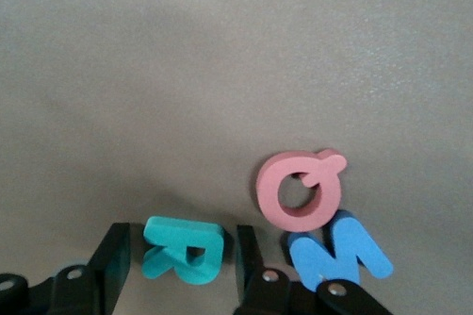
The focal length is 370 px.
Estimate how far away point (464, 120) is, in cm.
14.2
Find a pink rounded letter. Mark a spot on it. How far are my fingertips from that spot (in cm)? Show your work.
Where the fingertips would meet: at (181, 255), depth ~ 16.4 cm
Pink rounded letter: at (319, 169), depth ~ 14.2 cm
Forward = object depth - fingertip depth = 14.2 - 16.4 = -2.2 cm
Right of the fingertips ~ 5.5 cm
Down from the fingertips ~ -4.2 cm
Straight-line distance = sqrt(forward**2 + right**2 + down**2) = sqrt((-2.2)**2 + 5.5**2 + (-4.2)**2) = 7.3 cm
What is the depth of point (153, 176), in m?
0.155
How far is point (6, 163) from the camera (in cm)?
15.8
